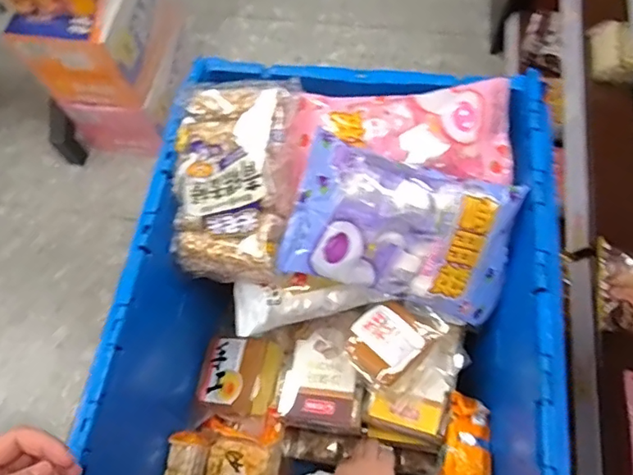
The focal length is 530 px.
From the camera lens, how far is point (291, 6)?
1986 millimetres

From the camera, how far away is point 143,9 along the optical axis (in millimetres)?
1384

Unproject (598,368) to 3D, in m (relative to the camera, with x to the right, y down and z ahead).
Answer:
(0.453, 0.211, 0.844)

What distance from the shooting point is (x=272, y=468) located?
616mm

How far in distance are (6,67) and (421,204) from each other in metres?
1.928

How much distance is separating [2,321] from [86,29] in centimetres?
81.6

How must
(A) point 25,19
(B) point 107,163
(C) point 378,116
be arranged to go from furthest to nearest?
1. (B) point 107,163
2. (A) point 25,19
3. (C) point 378,116

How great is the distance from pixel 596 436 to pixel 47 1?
1.421 meters

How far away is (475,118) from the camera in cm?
56.6

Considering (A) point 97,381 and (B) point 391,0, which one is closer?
(A) point 97,381

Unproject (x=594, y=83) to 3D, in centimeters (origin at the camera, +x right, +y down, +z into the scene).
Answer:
(55.7, -30.9, 105.1)

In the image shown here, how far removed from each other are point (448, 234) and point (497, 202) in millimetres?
58

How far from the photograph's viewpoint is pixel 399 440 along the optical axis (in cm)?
64.5

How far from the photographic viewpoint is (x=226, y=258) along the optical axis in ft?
1.839

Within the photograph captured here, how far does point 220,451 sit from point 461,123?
45.6 cm

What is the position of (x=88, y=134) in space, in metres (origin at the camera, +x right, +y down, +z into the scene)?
(-0.685, -0.312, 1.615)

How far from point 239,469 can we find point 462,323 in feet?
0.984

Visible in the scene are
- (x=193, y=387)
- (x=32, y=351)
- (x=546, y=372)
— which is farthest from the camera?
(x=32, y=351)

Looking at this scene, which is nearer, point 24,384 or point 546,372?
point 546,372

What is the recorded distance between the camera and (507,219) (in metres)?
0.536

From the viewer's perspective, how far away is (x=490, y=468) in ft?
1.744

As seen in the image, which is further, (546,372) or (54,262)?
(54,262)

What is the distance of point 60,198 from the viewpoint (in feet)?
5.346
